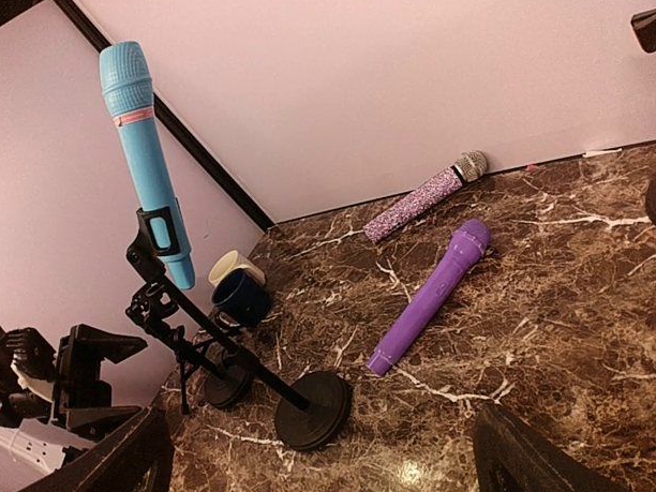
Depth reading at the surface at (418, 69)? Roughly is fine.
20 inches

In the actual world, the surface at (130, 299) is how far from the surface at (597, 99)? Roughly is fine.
39 inches

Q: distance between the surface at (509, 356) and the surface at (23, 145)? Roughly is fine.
39 inches

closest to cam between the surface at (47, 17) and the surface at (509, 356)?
The surface at (509, 356)

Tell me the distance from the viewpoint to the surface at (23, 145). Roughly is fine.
24 inches

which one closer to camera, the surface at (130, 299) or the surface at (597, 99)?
The surface at (597, 99)

